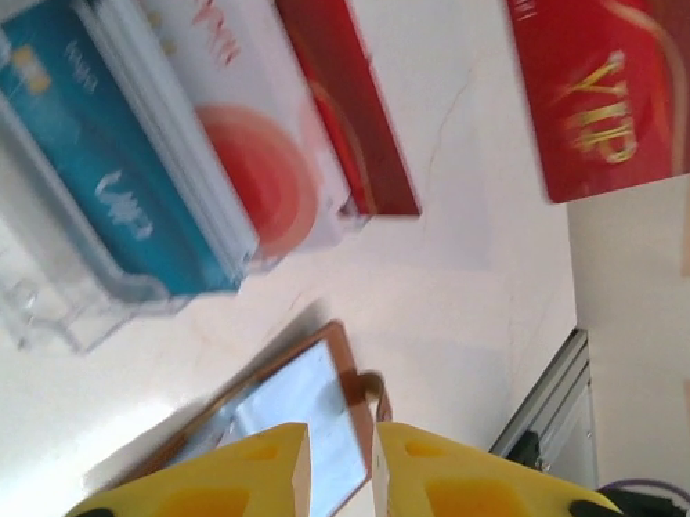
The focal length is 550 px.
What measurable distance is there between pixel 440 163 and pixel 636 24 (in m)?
0.27

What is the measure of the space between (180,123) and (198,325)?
12.3 cm

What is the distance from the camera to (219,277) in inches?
6.53

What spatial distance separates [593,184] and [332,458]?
0.695ft

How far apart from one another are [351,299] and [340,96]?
19.5 cm

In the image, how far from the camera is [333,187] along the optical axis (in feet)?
0.54

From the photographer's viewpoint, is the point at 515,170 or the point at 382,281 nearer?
the point at 382,281

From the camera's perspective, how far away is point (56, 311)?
195 mm

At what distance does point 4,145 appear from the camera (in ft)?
0.51

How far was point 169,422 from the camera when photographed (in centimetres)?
23.5

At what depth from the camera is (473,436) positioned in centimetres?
46.6

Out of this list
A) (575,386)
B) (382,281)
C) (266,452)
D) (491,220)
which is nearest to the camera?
(266,452)

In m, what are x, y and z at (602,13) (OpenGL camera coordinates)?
(0.066, 0.063, -0.139)

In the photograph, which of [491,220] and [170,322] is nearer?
[170,322]

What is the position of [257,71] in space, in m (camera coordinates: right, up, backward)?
(-0.023, 0.050, -0.145)

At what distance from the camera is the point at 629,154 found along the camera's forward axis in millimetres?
151

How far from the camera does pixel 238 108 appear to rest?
0.15 meters

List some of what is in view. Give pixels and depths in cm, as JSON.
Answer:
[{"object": "red circle", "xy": [242, 137], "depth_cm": 15.7}]
